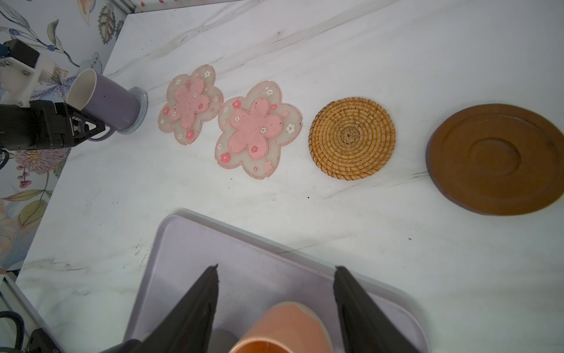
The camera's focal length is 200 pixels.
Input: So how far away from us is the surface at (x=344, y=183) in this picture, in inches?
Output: Approximately 10.1 inches
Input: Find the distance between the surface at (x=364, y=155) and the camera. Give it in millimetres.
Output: Approximately 250 millimetres
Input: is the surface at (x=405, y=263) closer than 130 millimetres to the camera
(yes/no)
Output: No
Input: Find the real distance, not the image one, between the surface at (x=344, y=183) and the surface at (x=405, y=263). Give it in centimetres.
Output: Approximately 10.3 centimetres
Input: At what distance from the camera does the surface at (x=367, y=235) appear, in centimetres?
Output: Approximately 23.4 centimetres
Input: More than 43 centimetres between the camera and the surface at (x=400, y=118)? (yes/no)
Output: No
